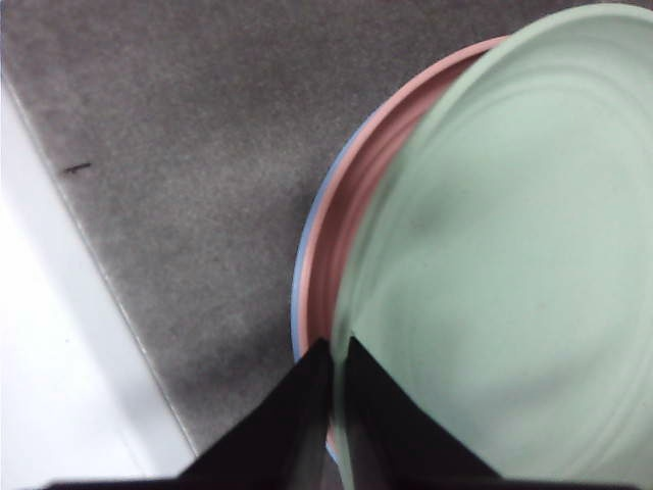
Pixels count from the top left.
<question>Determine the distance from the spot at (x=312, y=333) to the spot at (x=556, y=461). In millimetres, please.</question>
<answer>Roughly 108 mm.</answer>
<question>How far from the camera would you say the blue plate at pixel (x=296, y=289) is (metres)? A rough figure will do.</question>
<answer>Roughly 0.16 m.</answer>
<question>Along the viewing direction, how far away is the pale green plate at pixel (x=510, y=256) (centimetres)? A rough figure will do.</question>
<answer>Roughly 16 cm.</answer>
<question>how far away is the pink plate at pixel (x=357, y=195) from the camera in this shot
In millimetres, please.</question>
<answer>Roughly 169 mm.</answer>
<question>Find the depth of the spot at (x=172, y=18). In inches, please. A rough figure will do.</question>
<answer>Roughly 7 in.</answer>
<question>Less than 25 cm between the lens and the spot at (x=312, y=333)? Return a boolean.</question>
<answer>True</answer>
